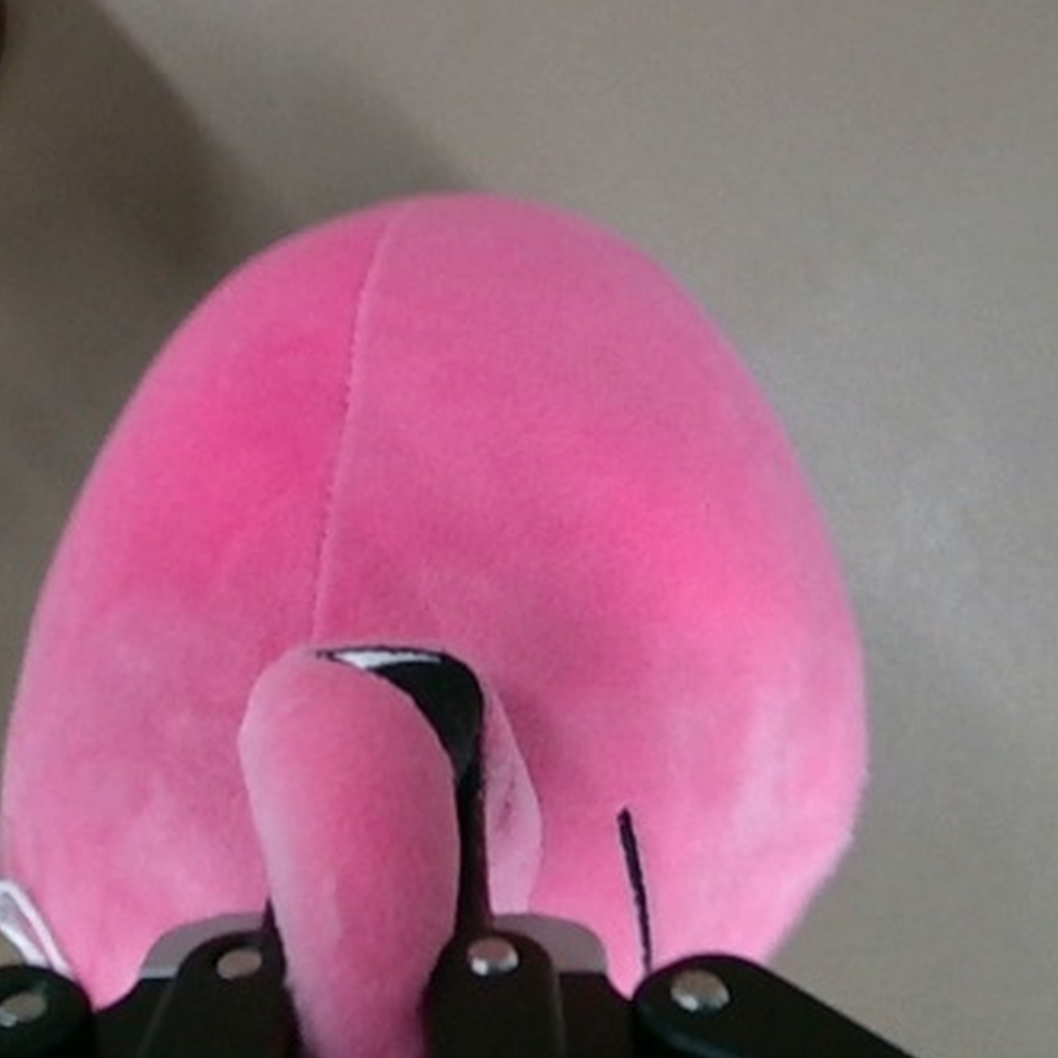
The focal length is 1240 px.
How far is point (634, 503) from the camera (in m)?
0.18
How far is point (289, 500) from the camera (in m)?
0.18
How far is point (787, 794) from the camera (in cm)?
17.9
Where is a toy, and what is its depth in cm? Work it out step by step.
Location: (449, 423)
Opposite edges: (20, 895), (788, 443)
Apparent span = sqrt((788 - 20)^2 + (895 - 443)^2) = 891 px
Actual span ≈ 13.9 cm
Distance from the camera = focal length * actual span / apparent span = 1240 * 13.9 / 891 = 19.3 cm
